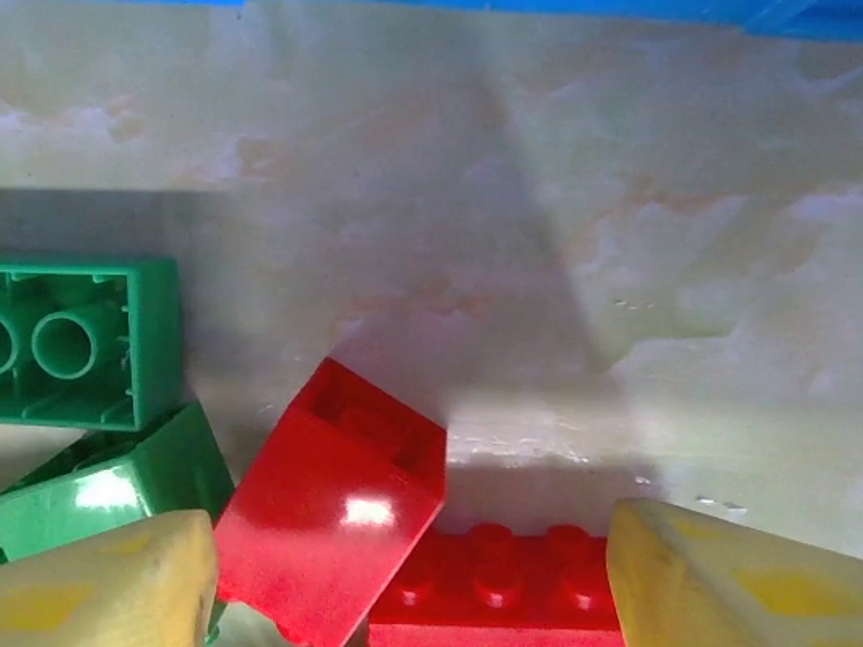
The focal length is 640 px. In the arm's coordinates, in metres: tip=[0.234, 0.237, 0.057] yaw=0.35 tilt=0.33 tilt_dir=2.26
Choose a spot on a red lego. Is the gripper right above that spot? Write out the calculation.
Red lego: at (338, 496)
Where the gripper would land: (421, 485)
Gap right in the picture ≈ -0.015 m
Gap up in the picture ≈ -0.002 m
Picture right, in the arm's axes = (cos(yaw), sin(yaw)) = (cos(0.35), sin(0.35)) = (0.939, 0.343)
Picture up, in the arm's axes = (-sin(yaw), cos(yaw)) = (-0.343, 0.939)
Move = gap right × picture right + gap up × picture up = -0.015 × (0.939, 0.343) + (-0.002) × (-0.343, 0.939) = (-0.013, -0.007) m
Goal = tip + move = (0.234, 0.237) + (-0.013, -0.007) = (0.221, 0.230) m
Distance to move = √((-0.013)² + (-0.007)²) = 0.015 m
Lined up (within 0.02 m)? 0.015 < 0.02, so yes
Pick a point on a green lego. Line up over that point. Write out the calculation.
Green lego: at (17, 342)
Where the gripper would land: (421, 485)
Gap right in the picture ≈ -0.078 m
Gap up in the picture ≈ 0.024 m
Picture right, in the arm's axes = (cos(yaw), sin(yaw)) = (cos(0.35), sin(0.35)) = (0.939, 0.343)
Picture up, in the arm's axes = (-sin(yaw), cos(yaw)) = (-0.343, 0.939)
Move = gap right × picture right + gap up × picture up = -0.078 × (0.939, 0.343) + 0.024 × (-0.343, 0.939) = (-0.081, -0.004) m
Goal = tip + move = (0.234, 0.237) + (-0.081, -0.004) = (0.153, 0.233) m
Distance to move = √((-0.081)² + (-0.004)²) = 0.081 m
Already lined up (within 0.02 m)? 0.081 ≥ 0.02, so no
